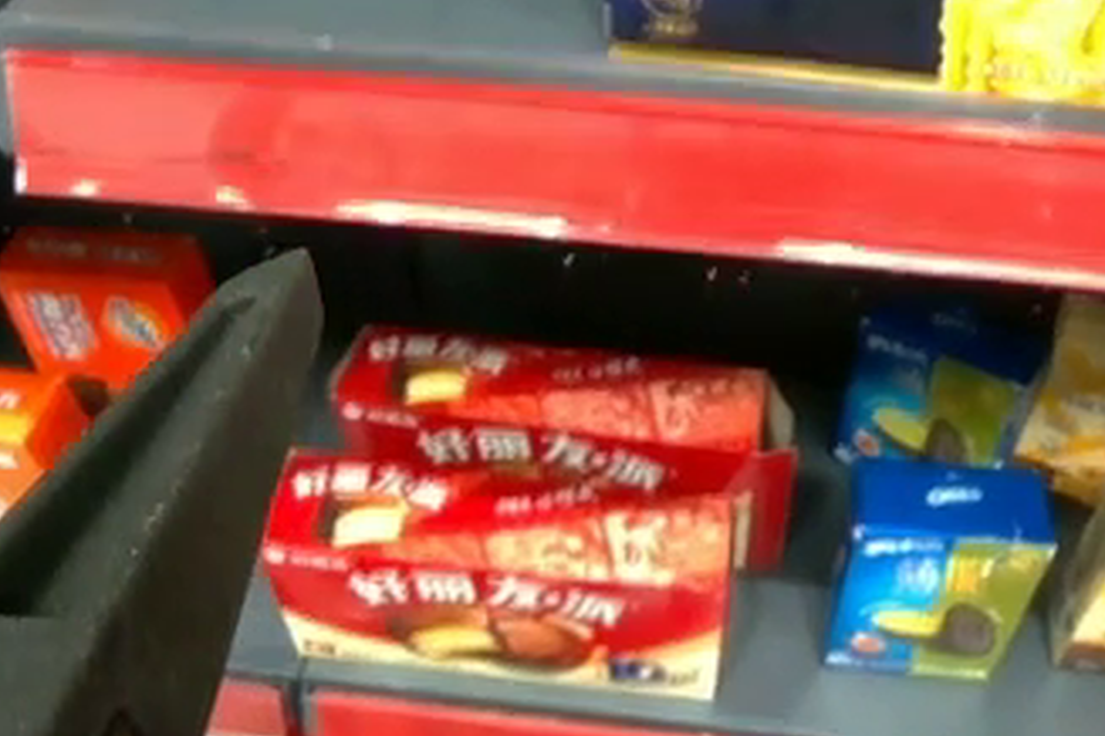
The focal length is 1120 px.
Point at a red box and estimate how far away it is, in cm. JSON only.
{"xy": [454, 403], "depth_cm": 57.8}
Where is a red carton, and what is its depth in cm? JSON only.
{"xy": [478, 572], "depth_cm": 51.4}
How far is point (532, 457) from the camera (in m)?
0.579
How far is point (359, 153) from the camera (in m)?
0.284
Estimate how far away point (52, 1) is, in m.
0.302
